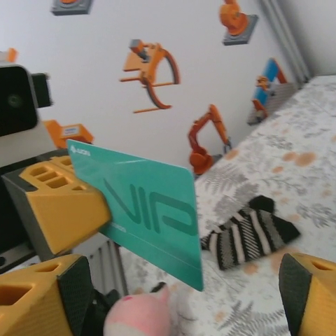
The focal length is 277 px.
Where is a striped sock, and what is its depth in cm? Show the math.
Position in the image: (249, 234)
Edge pixels: (217, 263), (277, 216)
Size in pixels = √((277 - 217)² + (263 - 216)²) = 76 px
Actual size ≈ 12.1 cm
Depth = focal length · actual size / size in pixels = 277 · 12.1 / 76 = 44.1 cm
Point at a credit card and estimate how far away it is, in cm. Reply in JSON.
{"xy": [142, 210], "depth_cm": 11.8}
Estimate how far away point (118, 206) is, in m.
0.131
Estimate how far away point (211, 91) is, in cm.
76.4
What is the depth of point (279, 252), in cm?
40.6
